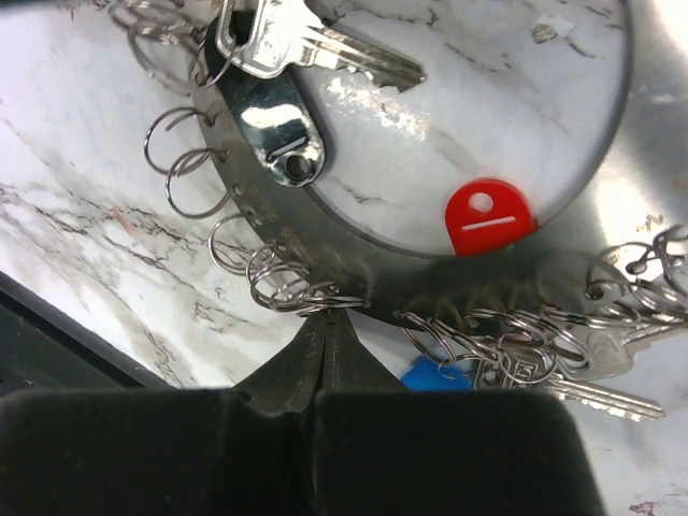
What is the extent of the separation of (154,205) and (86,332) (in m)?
0.120

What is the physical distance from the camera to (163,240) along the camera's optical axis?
0.169m

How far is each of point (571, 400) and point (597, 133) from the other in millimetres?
83

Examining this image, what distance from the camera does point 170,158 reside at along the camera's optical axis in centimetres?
14.6

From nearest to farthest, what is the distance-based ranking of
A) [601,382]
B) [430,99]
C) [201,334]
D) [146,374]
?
[430,99] → [601,382] → [201,334] → [146,374]

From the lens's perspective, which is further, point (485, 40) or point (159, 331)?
point (159, 331)

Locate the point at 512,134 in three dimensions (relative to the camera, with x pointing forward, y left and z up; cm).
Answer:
(10.1, -4.0, 3.0)

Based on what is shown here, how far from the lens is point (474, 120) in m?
0.103

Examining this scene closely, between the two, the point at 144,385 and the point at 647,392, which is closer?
the point at 647,392

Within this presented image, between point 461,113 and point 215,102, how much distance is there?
0.072m

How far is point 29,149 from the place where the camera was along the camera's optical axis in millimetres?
174

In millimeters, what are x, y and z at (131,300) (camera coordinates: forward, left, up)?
(200, 102, -19)

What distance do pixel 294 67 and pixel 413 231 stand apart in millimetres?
56

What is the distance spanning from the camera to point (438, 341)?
136 mm

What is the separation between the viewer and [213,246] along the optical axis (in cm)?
16.0

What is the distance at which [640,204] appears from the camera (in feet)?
0.318

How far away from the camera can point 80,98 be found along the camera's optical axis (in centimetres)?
14.9

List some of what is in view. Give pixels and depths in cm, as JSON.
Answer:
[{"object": "silver key", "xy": [312, 45], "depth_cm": 10.5}, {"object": "red tag", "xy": [486, 215], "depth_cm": 11.1}]
